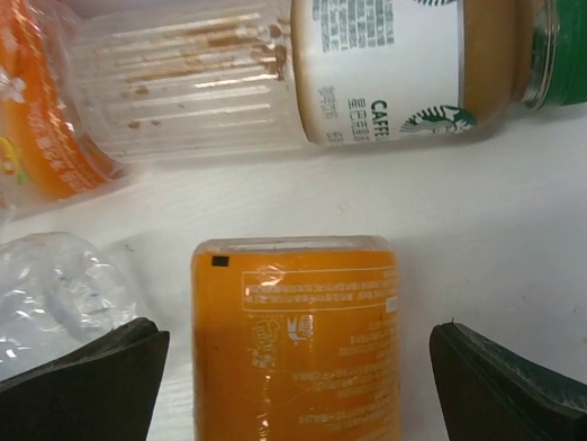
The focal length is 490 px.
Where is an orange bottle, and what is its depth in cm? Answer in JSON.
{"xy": [294, 295], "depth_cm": 12.3}
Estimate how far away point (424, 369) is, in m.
0.177
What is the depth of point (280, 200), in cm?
19.4
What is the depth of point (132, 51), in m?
0.161
